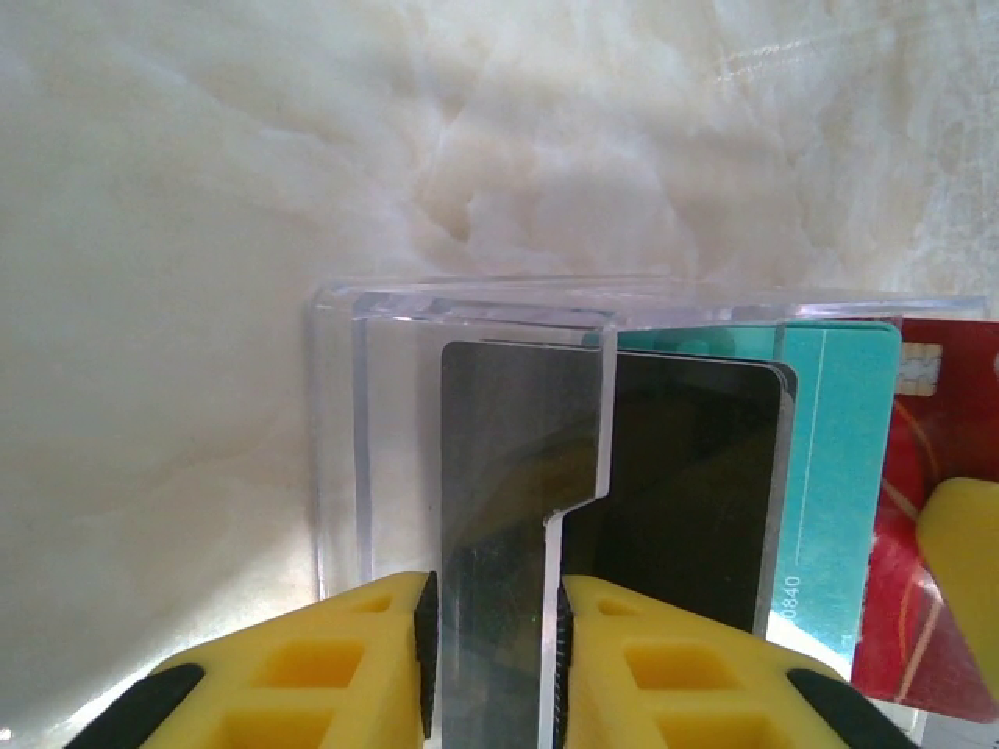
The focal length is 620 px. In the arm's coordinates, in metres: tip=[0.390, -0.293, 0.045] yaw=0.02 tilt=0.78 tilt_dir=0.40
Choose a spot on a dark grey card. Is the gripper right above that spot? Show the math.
Dark grey card: pixel (687, 515)
Where the gripper would land: (494, 603)
Offset right in the picture: about 0.023 m
Offset up in the picture: about 0.014 m
Picture right, in the arm's axes = (cos(yaw), sin(yaw)) = (cos(0.02), sin(0.02)) = (1.000, 0.020)
Picture up, in the arm's axes = (-sin(yaw), cos(yaw)) = (-0.020, 1.000)
Move = offset right * picture right + offset up * picture up = 0.023 * (1.000, 0.020) + 0.014 * (-0.020, 1.000) = (0.023, 0.014) m
Target = tip + move = (0.390, -0.293) + (0.023, 0.014) = (0.413, -0.279) m
Distance to move = sqrt(0.023^2 + 0.014^2) = 0.027 m
Lined up (within 0.02 m)? 0.027 >= 0.02, so no
